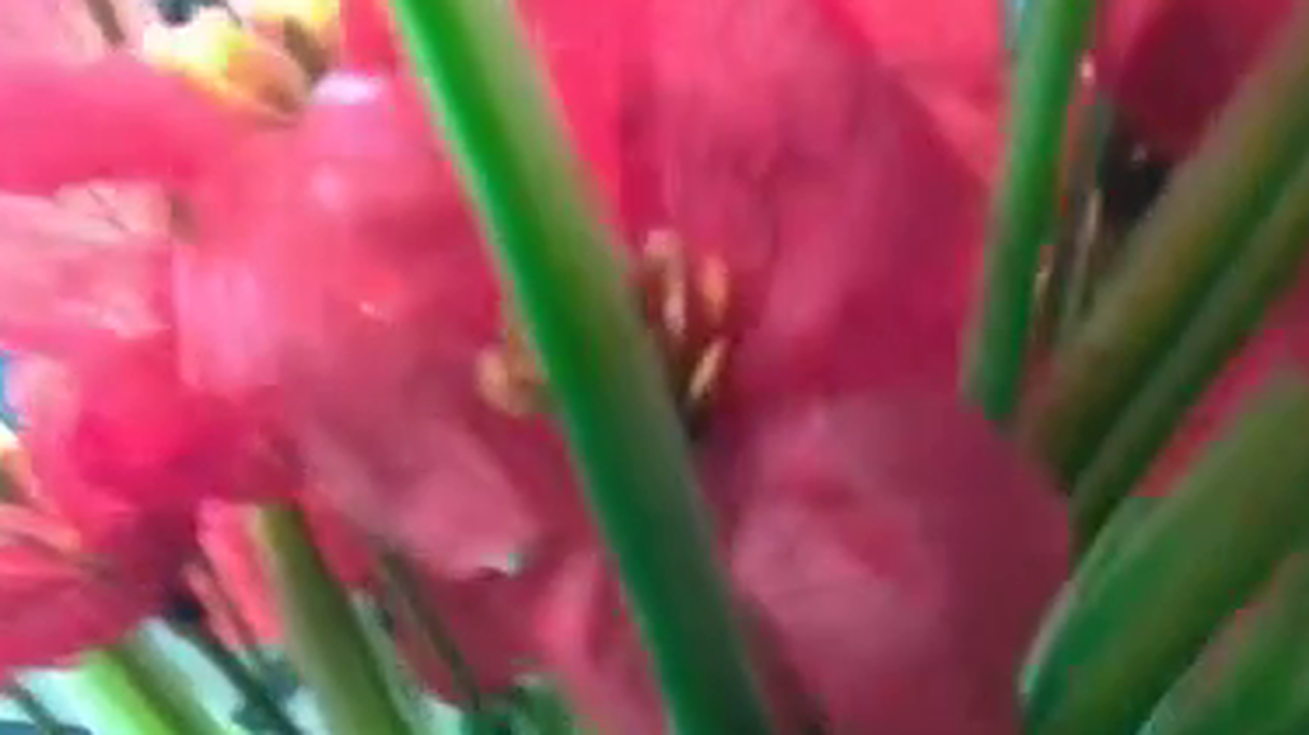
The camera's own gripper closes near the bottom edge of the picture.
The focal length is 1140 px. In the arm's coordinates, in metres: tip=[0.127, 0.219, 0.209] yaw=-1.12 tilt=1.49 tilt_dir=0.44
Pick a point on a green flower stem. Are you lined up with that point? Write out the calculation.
Green flower stem: at (1048, 103)
Spot straight below the gripper: (846, 719)
Gap right in the picture ≈ 0.004 m
Gap up in the picture ≈ -0.011 m, after correcting for the viewing angle (in raw pixels, the point is above the landing spot)
Picture right, in the arm's axes = (cos(yaw), sin(yaw)) = (cos(-1.12), sin(-1.12)) = (0.436, -0.900)
Picture up, in the arm's axes = (-sin(yaw), cos(yaw)) = (0.900, 0.436)
Move = gap right * picture right + gap up * picture up = 0.004 * (0.436, -0.900) + (-0.011) * (0.900, 0.436) = (-0.008, -0.008) m
Target = tip + move = (0.127, 0.219) + (-0.008, -0.008) = (0.119, 0.211) m
Distance to move = sqrt((-0.008)^2 + (-0.008)^2) = 0.011 m
Lined up (within 0.02 m)? 0.011 < 0.02, so yes
